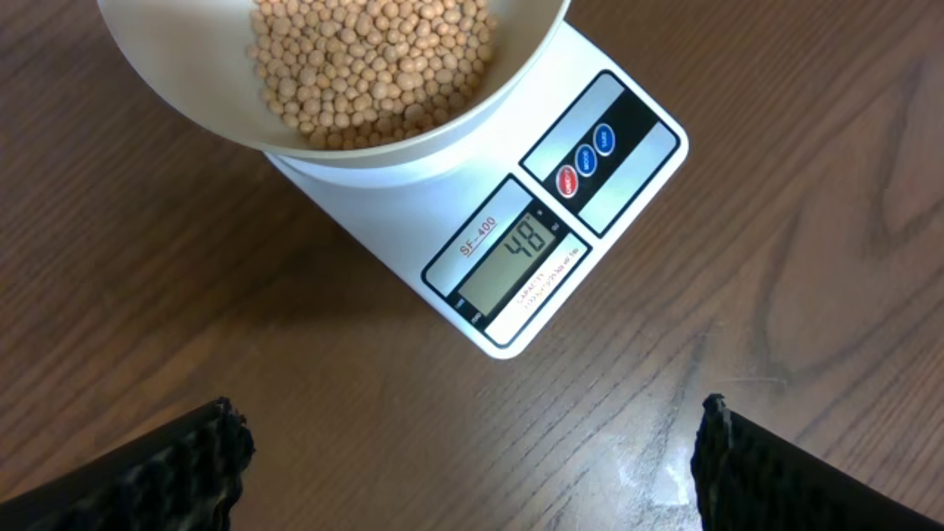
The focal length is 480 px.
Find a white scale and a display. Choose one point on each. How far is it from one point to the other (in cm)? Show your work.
White scale: pixel (493, 235), depth ≈ 23.7 cm
Display: pixel (525, 244), depth ≈ 23.8 cm
Offset in the image plane ≈ 1.7 cm
Depth offset = 23.8 - 23.7 = 0.1 cm
Distance = sqrt(offset in the image plane^2 + depth offset^2) = sqrt(1.7^2 + 0.1^2) = 1.7 cm
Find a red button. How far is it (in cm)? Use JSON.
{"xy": [568, 183], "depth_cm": 24.1}
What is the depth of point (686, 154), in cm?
25.0
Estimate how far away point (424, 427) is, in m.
0.245
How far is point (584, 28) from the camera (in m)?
0.268
